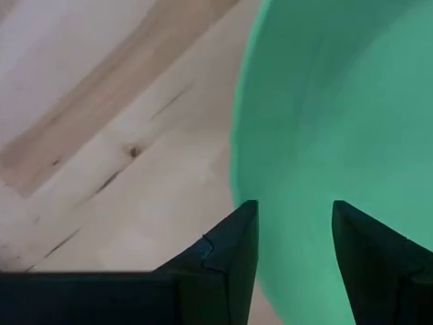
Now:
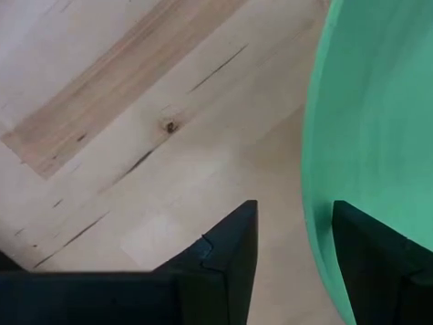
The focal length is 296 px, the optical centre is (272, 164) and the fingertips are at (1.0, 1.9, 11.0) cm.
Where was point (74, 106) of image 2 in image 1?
[49, 134]
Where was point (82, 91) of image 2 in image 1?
[55, 122]
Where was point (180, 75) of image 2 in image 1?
[140, 106]
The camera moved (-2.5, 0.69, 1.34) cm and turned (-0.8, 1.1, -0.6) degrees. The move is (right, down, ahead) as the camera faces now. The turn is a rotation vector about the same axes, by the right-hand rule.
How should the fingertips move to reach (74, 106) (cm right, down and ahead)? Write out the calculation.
Match in image 1: (49, 134)
Lens distortion: small
With the camera's turn undone = (49, 134) rotated by (0.8, -1.1, 0.6) degrees = (40, 127)
Disparity in x = 40 - 74 = -34 px
Pixels from centre = 40 - 272 = -232 px
Depth = (focal length * move right - pixels from centre * move ahead) / disparity = (296 * (-2.5) - (-232) * 1.34) / (-34) = (-740 - (-310.88)) / (-34) = -429.12 / (-34) = 12.6 cm
Right of the camera ≈ -8.6 cm
Down from the camera ≈ -2.5 cm
From the fingertips = (right, down, depth) - fingertips = (-8.6, -2.5, 12.6) - (1.0, 1.9, 11.0) = (-9.6, -4.4, 1.6) cm
Between the fingers? no
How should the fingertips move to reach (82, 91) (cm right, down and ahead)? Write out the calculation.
Match in image 1: (55, 122)
Lens distortion: small
With the camera's turn undone = (55, 122) rotated by (0.8, -1.1, 0.6) degrees = (46, 115)
Disparity in x = 46 - 82 = -36 px
Pixels from centre = 46 - 272 = -226 px
Depth = (focal length * move right - pixels from centre * move ahead) / disparity = (296 * (-2.5) - (-226) * 1.34) / (-36) = (-740 - (-302.84)) / (-36) = -437.16 / (-36) = 12.1 cm
Right of the camera = (x - centre x) * depth / focal length = (82 - 272) * 12.1 / 296 = -7.8 cm
Down from the camera = (y - centre y) * depth / focal length = (91 - 164) * 12.1 / 296 = -3.0 cm
From the fingertips = (right, down, depth) - fingertips = (-7.8, -3.0, 12.1) - (1.0, 1.9, 11.0) = (-8.8, -4.9, 1.1) cm
Between the fingers? no
